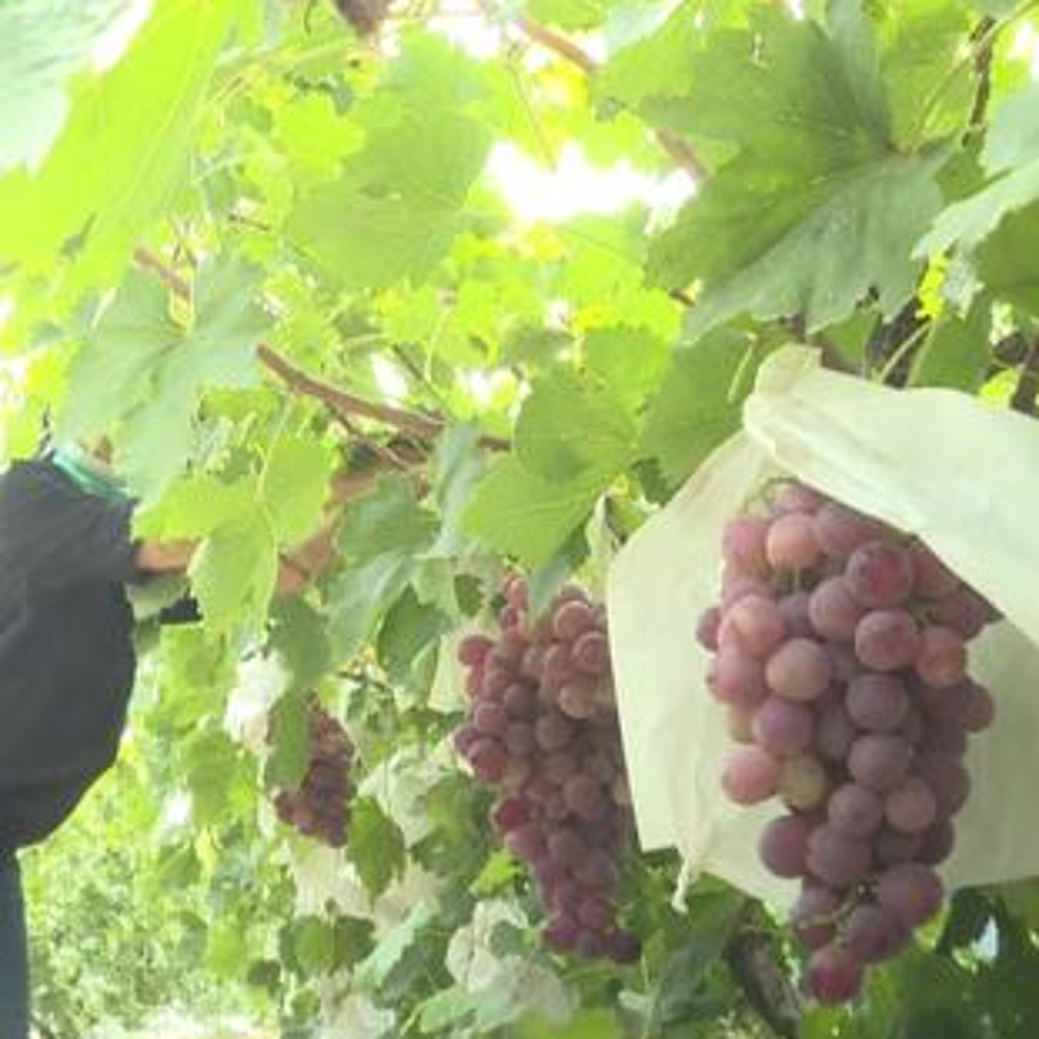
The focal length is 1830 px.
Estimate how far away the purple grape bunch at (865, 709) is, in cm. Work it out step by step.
Edge pixels: (927, 548), (809, 994)
True size ≈ 22.3 cm
Apparent size = sqrt((927 - 809)^2 + (994 - 548)^2) = 461 px
Distance = focal length * true size / apparent size = 1830 * 22.3 / 461 = 88.5 cm
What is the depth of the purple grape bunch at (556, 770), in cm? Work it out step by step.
Edge pixels: (515, 578), (563, 954)
True size ≈ 31.3 cm
Apparent size = sqrt((563 - 515)^2 + (954 - 578)^2) = 379 px
Distance = focal length * true size / apparent size = 1830 * 31.3 / 379 = 151.1 cm
